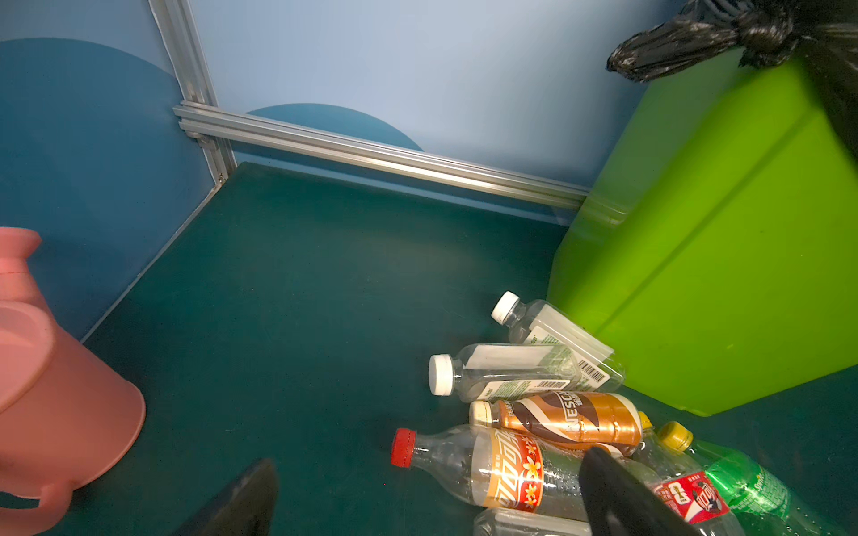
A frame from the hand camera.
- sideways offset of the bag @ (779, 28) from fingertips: 18.6 centimeters right
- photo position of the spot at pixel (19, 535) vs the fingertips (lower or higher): lower
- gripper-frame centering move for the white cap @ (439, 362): 2.0 centimeters right, 10.7 centimeters down
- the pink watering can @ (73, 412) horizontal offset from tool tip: 24.1 centimeters left
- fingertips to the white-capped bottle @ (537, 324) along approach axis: 22.8 centimeters
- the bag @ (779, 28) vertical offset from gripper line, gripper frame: 13.1 centimeters up
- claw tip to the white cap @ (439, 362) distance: 20.8 centimeters
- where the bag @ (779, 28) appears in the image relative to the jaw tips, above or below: above
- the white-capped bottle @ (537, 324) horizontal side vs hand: right
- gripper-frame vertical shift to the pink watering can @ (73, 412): 7.5 centimeters down
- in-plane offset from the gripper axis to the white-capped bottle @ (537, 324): 13.7 centimeters right, 10.1 centimeters down
